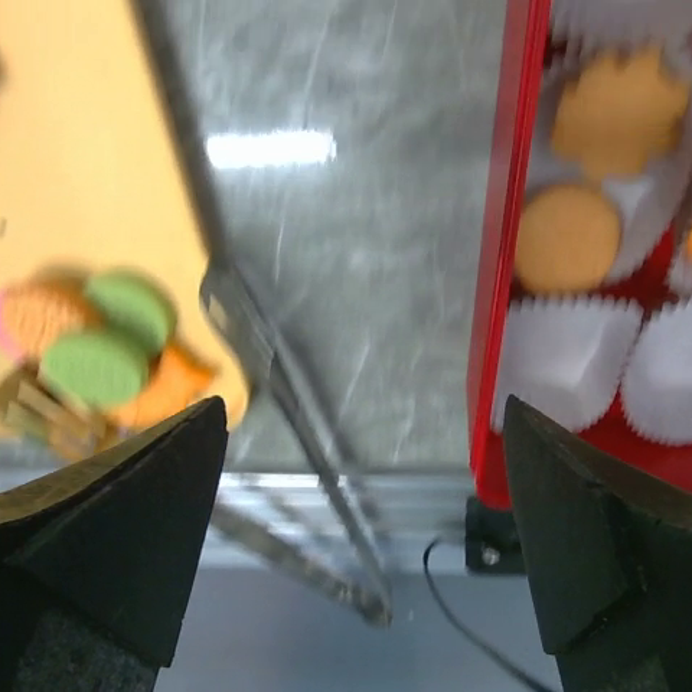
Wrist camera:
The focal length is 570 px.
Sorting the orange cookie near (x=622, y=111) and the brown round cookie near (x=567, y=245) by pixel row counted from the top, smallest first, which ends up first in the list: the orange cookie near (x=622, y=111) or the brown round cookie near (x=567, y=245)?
the orange cookie

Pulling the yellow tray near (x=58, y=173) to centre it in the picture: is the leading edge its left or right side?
right

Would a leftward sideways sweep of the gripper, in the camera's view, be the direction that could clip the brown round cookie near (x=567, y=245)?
no

